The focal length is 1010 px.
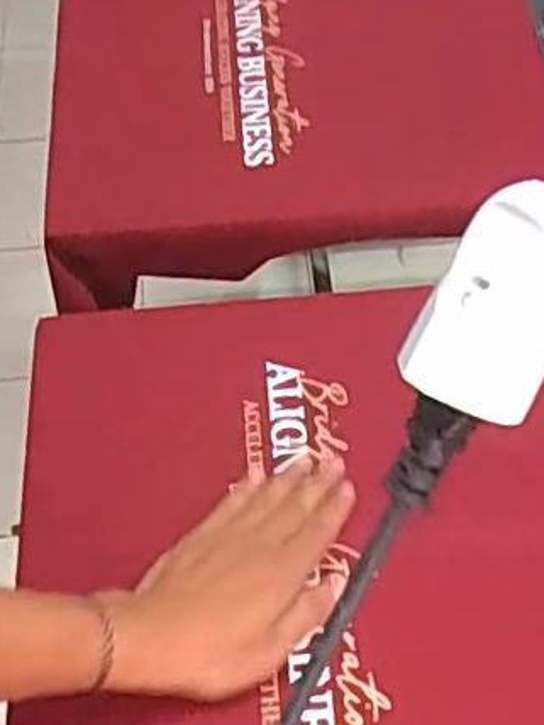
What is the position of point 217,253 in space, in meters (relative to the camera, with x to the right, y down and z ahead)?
(-0.044, -0.090, 0.852)

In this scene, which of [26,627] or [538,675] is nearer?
[26,627]

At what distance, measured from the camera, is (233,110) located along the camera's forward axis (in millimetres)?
892

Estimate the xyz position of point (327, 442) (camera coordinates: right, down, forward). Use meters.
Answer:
(0.037, 0.053, 0.662)

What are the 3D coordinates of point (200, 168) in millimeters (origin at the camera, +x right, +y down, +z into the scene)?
(-59, -161, 858)

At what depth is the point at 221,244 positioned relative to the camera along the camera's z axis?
2.761 ft

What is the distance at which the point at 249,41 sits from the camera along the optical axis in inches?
36.90

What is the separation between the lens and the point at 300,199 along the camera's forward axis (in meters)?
0.824

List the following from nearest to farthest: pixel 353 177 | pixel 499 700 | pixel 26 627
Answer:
1. pixel 26 627
2. pixel 499 700
3. pixel 353 177

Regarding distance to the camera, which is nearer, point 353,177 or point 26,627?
point 26,627

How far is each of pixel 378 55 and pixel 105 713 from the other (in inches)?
23.09

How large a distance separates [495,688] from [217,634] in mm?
169

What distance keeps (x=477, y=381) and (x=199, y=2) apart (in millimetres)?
828

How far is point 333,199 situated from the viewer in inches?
32.22

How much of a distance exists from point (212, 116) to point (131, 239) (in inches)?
7.10

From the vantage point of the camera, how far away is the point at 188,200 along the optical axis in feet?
2.767

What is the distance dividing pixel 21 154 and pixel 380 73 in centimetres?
165.2

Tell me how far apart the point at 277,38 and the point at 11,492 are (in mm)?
1277

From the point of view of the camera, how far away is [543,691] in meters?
0.566

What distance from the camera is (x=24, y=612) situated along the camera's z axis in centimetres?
49.2

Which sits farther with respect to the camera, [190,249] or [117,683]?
[190,249]

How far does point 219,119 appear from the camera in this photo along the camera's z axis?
90.4cm

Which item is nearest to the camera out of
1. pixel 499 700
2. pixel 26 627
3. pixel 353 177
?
pixel 26 627
